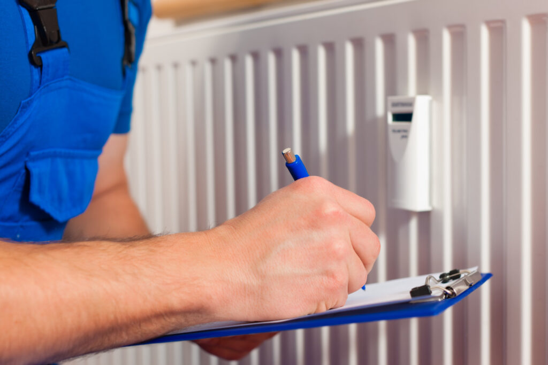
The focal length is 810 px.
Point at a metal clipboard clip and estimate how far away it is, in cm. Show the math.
Location: (445, 290)
Edge pixels: (411, 296), (480, 274)
Span in the image = √((480 − 411)² + (296 − 274)²) = 72 px
Real span ≈ 5.4 cm
Depth = focal length × real span ÷ span in the image = 810 × 5.4 ÷ 72 = 60.8 cm
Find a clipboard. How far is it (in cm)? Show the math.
Location: (414, 305)
Edge pixels: (137, 344), (491, 276)
Span in the image = √((491 − 137)² + (344 − 276)²) = 360 px
Real span ≈ 25.5 cm
Depth = focal length × real span ÷ span in the image = 810 × 25.5 ÷ 360 = 57.4 cm
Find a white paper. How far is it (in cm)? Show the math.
Location: (352, 301)
Edge pixels: (175, 332), (475, 269)
Span in the image = √((475 − 175)² + (332 − 269)²) = 307 px
Real span ≈ 23.8 cm
Depth = focal length × real span ÷ span in the image = 810 × 23.8 ÷ 307 = 62.8 cm
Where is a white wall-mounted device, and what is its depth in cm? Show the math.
Location: (409, 152)
Edge pixels: (409, 96), (410, 210)
Span in the image = √((410 − 409)² + (210 − 96)²) = 114 px
Real span ≈ 10.4 cm
Depth = focal length × real span ÷ span in the image = 810 × 10.4 ÷ 114 = 73.9 cm
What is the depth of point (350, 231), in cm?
62.7
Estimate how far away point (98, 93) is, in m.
0.837
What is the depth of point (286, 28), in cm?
85.1
